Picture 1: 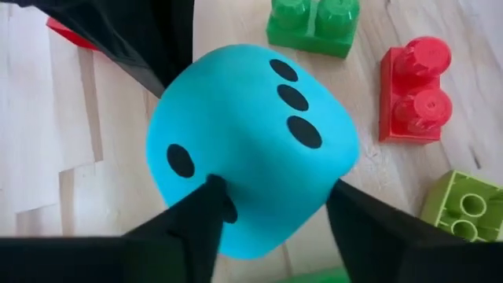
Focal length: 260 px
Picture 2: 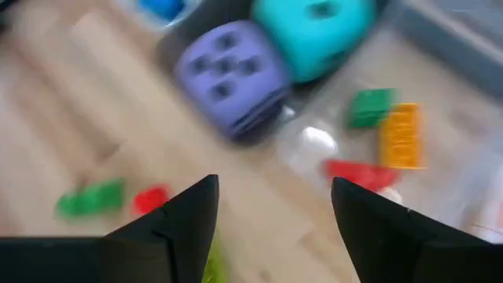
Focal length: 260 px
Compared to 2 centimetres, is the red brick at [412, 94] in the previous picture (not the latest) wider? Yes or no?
Yes.

